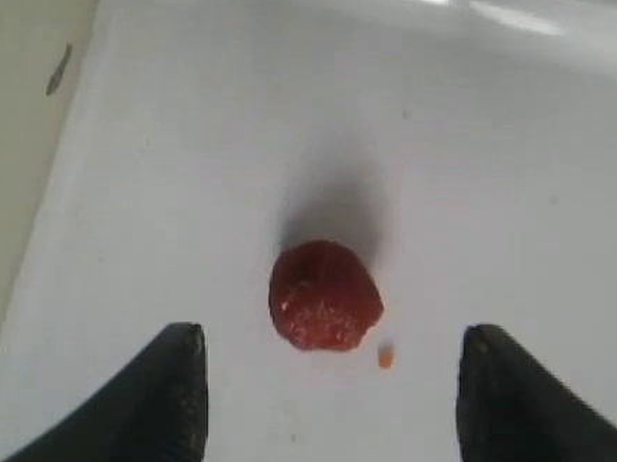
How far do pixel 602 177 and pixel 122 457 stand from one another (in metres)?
0.142

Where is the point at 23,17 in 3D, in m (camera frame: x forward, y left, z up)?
(0.178, 0.073, 0.055)

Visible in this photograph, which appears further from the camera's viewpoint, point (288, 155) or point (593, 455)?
point (288, 155)

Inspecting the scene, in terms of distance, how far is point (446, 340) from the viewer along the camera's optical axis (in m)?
0.173

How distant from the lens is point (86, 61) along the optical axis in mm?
174

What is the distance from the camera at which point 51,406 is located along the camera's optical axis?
17.1 centimetres

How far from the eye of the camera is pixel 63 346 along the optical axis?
171 millimetres

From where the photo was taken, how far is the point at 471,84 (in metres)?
0.177

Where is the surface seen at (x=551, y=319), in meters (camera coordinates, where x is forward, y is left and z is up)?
(0.174, -0.061, -0.022)

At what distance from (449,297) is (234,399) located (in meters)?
0.058

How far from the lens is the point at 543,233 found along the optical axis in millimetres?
175

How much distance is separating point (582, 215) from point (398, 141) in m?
0.051

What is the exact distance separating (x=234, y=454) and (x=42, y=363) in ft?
0.165

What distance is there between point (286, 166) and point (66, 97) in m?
0.058

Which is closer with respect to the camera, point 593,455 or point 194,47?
point 593,455

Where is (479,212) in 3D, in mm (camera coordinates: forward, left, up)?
(175, -44, 5)

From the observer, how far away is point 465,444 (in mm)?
116

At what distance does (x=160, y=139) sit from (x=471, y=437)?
0.105 m

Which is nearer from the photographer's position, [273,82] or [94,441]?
[94,441]

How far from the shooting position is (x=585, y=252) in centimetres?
17.5

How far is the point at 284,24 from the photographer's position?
0.177 meters
